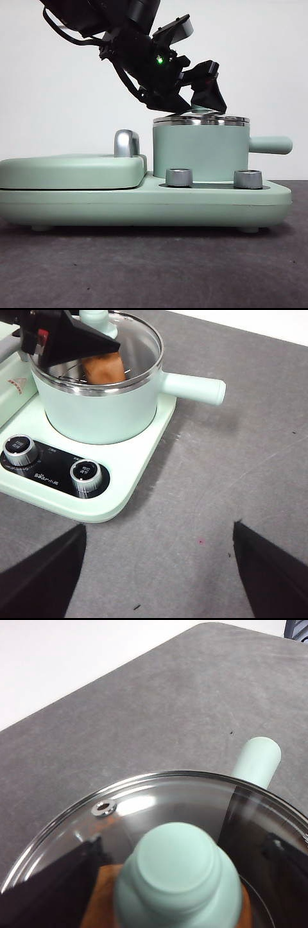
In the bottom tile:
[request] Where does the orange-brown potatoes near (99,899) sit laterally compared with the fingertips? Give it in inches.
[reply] left by 1.2
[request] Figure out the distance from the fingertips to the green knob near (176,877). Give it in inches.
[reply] 1.1
